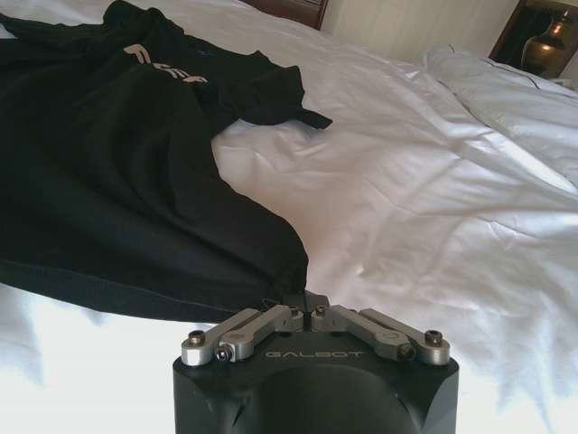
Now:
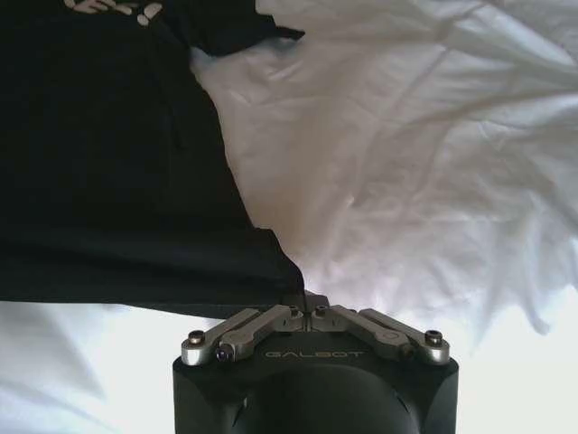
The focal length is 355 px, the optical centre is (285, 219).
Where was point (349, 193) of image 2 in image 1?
[360, 262]
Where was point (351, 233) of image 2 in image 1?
[357, 301]
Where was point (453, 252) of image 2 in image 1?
[461, 339]
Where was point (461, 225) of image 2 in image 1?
[469, 313]
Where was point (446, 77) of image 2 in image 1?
[458, 180]
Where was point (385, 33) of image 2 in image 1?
[404, 137]
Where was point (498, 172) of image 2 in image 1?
[507, 270]
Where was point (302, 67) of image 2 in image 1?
[328, 148]
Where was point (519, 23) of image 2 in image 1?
[525, 151]
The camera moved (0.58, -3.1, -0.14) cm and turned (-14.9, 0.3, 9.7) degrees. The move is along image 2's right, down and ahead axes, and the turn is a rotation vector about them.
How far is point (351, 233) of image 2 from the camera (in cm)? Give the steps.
Same point in image 1: (357, 301)
Lens distortion: small
Without the rotation = (357, 301) rotated by (14.9, -0.3, -9.7) degrees = (358, 195)
Disparity in y = 195 - 233 = -38 px
Pixels from centre = 195 - 219 = -24 px
Depth = (focal length * move down - pixels from centre * move ahead) / disparity = (355 * (-3.1) - (-24) * (-0.14)) / (-38) = (-1100.5 - 3.36) / (-38) = -1103.86 / (-38) = 29.0 cm
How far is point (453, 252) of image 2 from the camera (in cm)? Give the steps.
Same point in image 1: (461, 339)
Lens distortion: small
Without the rotation = (461, 339) rotated by (14.9, -0.3, -9.7) degrees = (461, 213)
Disparity in y = 213 - 252 = -39 px
Pixels from centre = 213 - 219 = -6 px
Depth = (focal length * move down - pixels from centre * move ahead) / disparity = (355 * (-3.1) - (-6) * (-0.14)) / (-39) = (-1100.5 - 0.84) / (-39) = -1101.34 / (-39) = 28.2 cm
